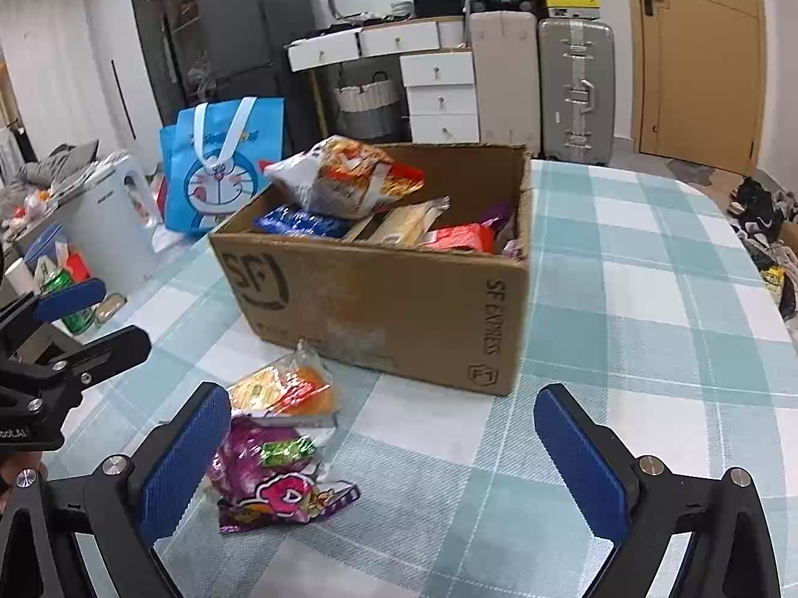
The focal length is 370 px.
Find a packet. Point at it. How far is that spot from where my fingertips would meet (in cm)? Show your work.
Where the fingertips would meet: pixel (385, 385), depth: about 12.9 cm
Packet: pixel (343, 178), depth: about 23.6 cm
Forward = object depth - fingertip depth = 23.6 - 12.9 = 10.7 cm
Right of the fingertips: about -2.7 cm
Down from the fingertips: about -10.6 cm
Distance = sqrt(forward^2 + right^2 + down^2) = sqrt(10.7^2 + (-2.7)^2 + (-10.6)^2) = 15.3 cm
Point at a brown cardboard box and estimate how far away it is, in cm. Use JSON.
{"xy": [437, 317], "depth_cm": 20.3}
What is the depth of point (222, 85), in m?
2.13
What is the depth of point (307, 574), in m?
0.15
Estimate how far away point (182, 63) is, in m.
2.25
